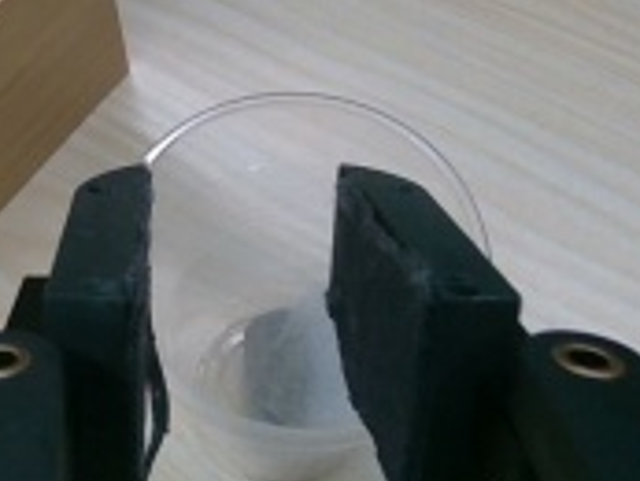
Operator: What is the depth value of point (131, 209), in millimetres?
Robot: 89 millimetres
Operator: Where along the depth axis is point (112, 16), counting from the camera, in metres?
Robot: 0.252 metres
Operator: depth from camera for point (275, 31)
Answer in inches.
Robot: 11.6 inches
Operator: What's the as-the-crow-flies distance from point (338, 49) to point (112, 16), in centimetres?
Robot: 8.4 centimetres
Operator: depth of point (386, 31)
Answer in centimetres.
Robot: 29.8 centimetres
